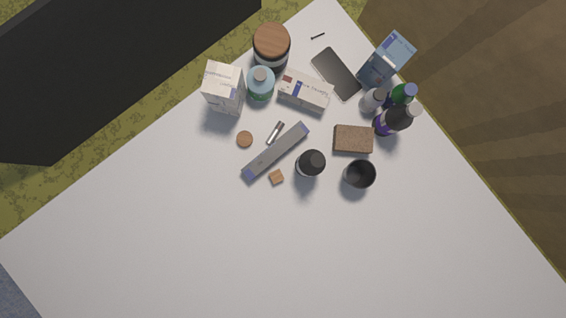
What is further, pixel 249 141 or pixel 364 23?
pixel 364 23

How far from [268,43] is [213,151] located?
0.307 metres

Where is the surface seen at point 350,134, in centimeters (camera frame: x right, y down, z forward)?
(16.6, -6.1, 98.8)

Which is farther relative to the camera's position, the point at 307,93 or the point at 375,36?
the point at 375,36

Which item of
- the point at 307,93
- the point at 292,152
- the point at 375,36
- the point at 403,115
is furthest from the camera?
the point at 375,36

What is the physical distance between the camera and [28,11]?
872 millimetres

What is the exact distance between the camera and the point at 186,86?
5.561 feet

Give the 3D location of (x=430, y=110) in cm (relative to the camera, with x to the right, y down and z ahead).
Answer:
(63.2, -21.0, 171.9)

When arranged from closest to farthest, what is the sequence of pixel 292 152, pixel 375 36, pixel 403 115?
pixel 403 115, pixel 292 152, pixel 375 36

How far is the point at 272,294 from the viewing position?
1.003 m

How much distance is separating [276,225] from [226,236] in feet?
0.421

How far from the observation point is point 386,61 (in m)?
0.859

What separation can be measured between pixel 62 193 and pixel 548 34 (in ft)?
4.072

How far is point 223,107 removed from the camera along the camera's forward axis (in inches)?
37.03

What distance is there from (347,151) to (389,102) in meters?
0.158

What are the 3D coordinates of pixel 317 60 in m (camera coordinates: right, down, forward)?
(0.089, -0.254, 1.037)

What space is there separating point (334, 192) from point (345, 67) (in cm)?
32.3

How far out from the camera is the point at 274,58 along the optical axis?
2.985ft

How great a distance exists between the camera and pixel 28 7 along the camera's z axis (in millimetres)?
873

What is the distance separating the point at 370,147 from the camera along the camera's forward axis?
988 mm

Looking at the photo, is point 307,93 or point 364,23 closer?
point 307,93

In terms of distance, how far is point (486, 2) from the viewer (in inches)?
41.40

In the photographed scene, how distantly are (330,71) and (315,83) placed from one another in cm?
9.9
